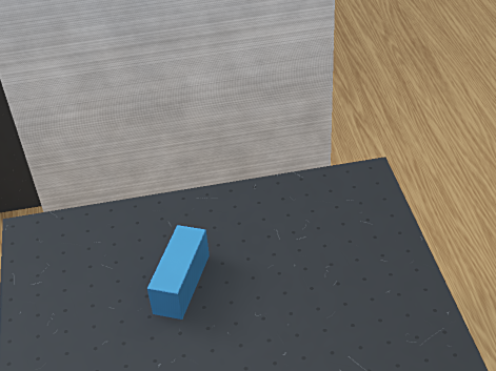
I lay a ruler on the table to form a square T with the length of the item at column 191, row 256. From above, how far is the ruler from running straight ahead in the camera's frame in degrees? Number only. 75
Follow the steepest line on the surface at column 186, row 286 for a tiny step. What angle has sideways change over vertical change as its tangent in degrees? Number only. 1
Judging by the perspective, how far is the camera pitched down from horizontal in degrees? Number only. 41
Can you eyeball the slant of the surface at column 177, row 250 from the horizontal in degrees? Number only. 0
